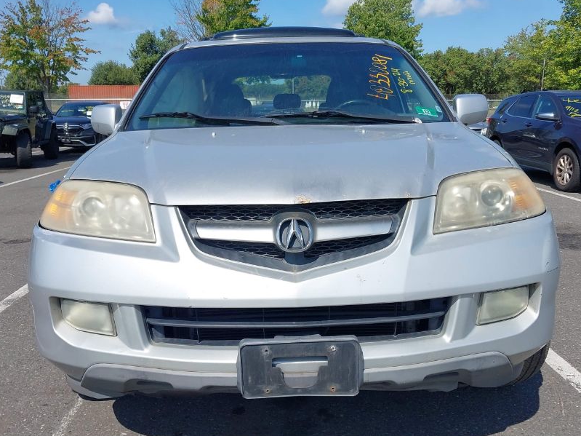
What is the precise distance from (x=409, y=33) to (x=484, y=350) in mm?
57601

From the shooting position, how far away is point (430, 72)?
239 ft

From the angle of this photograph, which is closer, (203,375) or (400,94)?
(203,375)

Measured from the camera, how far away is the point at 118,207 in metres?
2.26

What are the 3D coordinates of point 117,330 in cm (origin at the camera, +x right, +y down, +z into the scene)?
(-59, 38, 213)

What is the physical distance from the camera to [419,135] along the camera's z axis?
270cm

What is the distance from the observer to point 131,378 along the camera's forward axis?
2.13m

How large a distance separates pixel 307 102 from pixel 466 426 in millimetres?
1748

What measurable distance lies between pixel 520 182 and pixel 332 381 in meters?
1.06

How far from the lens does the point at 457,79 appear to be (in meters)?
72.0

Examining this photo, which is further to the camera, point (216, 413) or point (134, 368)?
point (216, 413)

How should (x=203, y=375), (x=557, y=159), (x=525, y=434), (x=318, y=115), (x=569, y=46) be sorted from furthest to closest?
(x=569, y=46), (x=557, y=159), (x=318, y=115), (x=525, y=434), (x=203, y=375)

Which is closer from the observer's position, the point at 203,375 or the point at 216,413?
the point at 203,375

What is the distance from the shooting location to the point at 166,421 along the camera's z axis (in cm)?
274

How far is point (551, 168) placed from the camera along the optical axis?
9.74 metres

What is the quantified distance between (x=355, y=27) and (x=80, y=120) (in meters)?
44.3

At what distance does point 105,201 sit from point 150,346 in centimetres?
56

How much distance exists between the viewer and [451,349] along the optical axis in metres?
2.11

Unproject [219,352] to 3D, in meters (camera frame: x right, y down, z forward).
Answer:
(-0.24, 0.45, 2.07)

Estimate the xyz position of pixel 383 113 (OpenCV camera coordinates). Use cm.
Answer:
(48, -54, 318)

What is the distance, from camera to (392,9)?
73505 millimetres

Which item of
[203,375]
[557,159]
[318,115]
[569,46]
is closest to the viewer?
[203,375]

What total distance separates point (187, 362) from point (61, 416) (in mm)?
1074
